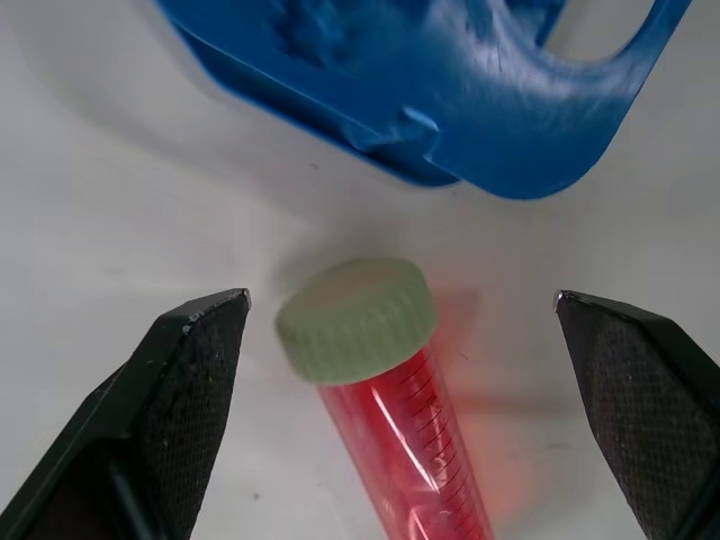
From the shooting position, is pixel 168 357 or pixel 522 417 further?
pixel 522 417

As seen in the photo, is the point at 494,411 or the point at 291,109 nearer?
the point at 291,109

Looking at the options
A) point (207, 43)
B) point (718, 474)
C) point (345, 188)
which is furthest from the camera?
point (345, 188)

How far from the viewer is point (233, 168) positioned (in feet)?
0.311

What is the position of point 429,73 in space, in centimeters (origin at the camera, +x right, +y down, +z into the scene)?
(1.2, -3.5, 7.7)

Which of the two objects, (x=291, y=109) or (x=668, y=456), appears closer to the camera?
(x=668, y=456)

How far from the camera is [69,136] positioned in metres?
0.088

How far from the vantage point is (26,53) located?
8.1 centimetres

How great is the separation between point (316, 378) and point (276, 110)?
55mm

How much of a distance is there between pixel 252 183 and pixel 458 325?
0.062 meters

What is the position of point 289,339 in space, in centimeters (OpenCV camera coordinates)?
(-1.4, 1.4, 8.9)

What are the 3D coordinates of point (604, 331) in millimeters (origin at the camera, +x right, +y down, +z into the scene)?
(45, 11, 81)

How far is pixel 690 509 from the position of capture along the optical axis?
0.061m

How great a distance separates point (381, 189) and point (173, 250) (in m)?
0.048

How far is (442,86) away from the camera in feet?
0.256

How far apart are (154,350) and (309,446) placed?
0.200 ft

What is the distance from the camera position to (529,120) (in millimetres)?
80

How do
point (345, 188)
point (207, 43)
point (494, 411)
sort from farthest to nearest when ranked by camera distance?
point (494, 411)
point (345, 188)
point (207, 43)

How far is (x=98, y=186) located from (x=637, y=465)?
4.49 inches

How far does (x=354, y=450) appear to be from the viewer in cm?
10.4

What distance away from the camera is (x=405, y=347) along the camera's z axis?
8.6cm

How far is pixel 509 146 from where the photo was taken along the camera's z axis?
8.6cm

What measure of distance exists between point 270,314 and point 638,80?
91 millimetres
